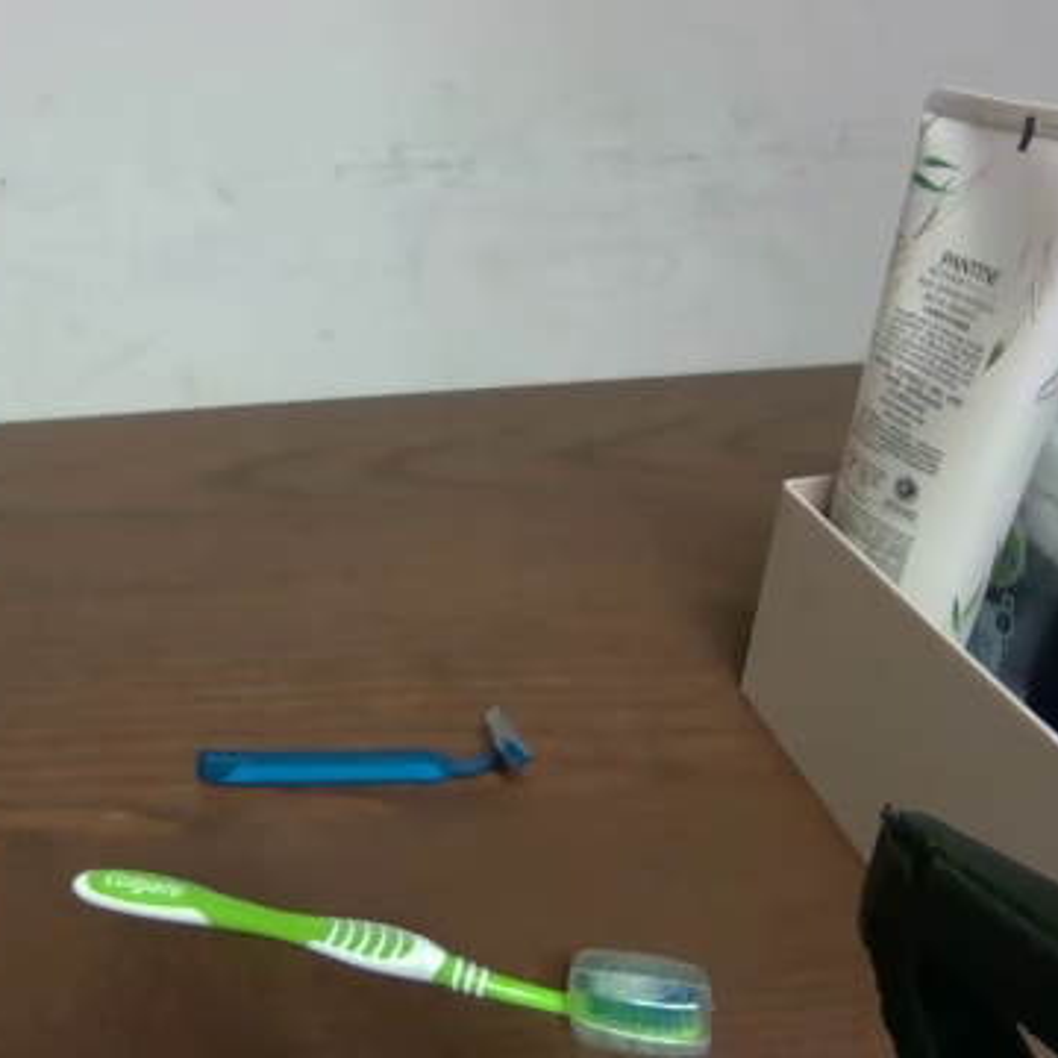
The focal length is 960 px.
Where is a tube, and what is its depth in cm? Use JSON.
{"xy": [1033, 174], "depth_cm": 23.5}
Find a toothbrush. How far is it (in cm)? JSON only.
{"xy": [633, 1000], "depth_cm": 24.7}
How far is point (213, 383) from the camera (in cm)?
60.1
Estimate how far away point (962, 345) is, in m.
0.258
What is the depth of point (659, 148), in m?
0.553
